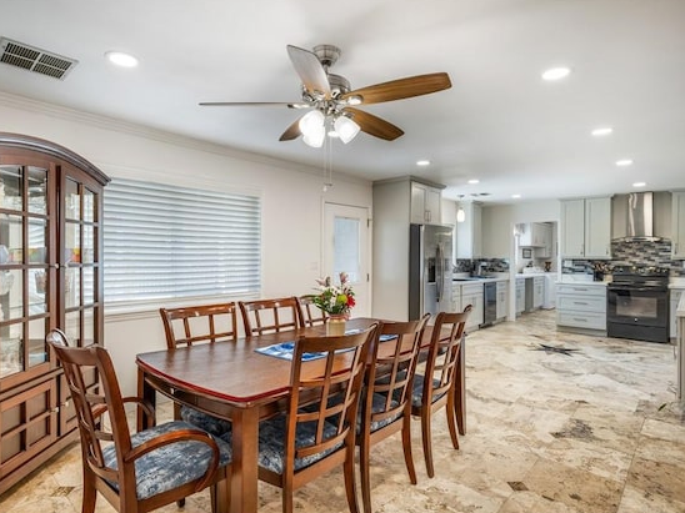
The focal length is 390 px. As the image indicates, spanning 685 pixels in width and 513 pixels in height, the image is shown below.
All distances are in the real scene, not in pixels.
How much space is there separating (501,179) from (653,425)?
3.29 m

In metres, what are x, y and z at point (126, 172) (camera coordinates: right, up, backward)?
(-1.79, 0.69, -3.19)

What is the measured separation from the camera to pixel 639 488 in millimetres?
2281

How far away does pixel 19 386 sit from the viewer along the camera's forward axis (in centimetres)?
205

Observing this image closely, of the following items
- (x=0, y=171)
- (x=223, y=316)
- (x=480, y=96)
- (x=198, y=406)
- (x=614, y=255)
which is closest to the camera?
(x=198, y=406)

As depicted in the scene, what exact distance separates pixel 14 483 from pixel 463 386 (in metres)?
2.80

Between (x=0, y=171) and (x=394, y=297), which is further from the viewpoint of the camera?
(x=394, y=297)

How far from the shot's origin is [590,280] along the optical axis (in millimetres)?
7042

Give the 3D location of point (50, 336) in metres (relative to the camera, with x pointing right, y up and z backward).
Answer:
(-1.21, -0.33, -1.58)

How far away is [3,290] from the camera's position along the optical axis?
2.08 meters

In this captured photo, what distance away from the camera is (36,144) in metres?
2.15

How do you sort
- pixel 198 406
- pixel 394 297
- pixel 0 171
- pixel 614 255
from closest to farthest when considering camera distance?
pixel 198 406
pixel 0 171
pixel 394 297
pixel 614 255

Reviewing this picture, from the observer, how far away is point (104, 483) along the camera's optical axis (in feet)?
4.92

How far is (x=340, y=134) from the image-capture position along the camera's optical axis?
7.08ft

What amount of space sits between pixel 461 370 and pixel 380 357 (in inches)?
43.3

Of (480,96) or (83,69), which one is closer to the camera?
(83,69)

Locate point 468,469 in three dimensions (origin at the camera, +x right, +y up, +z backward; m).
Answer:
(0.76, -1.31, -2.43)

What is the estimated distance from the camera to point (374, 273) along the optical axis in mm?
5689

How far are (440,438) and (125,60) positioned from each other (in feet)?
10.3

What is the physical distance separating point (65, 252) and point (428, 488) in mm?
2632

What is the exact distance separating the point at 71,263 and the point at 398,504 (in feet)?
8.13

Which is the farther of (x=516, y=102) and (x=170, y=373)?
(x=516, y=102)

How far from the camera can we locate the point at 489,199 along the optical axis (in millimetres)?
7390
